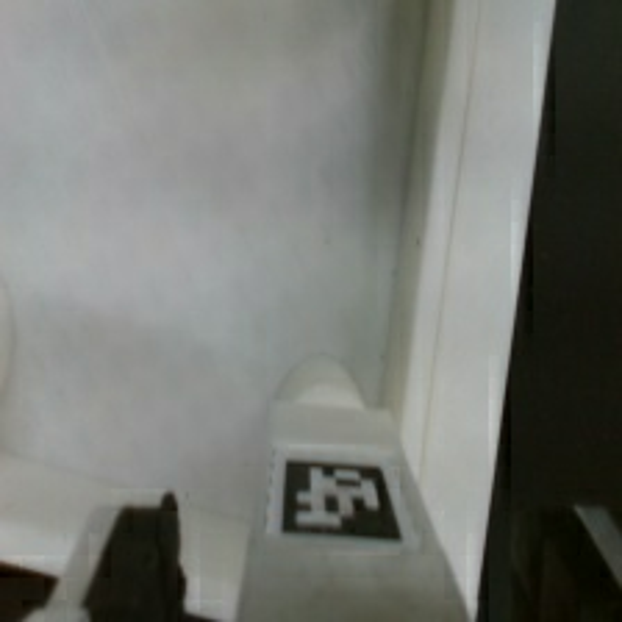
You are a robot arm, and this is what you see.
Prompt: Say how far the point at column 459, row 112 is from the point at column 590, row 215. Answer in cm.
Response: 6.5 cm.

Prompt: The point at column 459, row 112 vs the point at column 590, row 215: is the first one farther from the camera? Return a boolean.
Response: False

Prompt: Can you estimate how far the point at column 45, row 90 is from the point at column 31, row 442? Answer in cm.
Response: 6.2 cm.

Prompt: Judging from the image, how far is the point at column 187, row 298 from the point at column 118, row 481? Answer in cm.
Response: 4.0 cm.

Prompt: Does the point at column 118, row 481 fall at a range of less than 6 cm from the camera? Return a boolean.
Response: False

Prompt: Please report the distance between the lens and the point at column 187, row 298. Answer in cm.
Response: 13.9 cm.

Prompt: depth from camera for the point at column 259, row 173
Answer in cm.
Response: 13.8 cm.

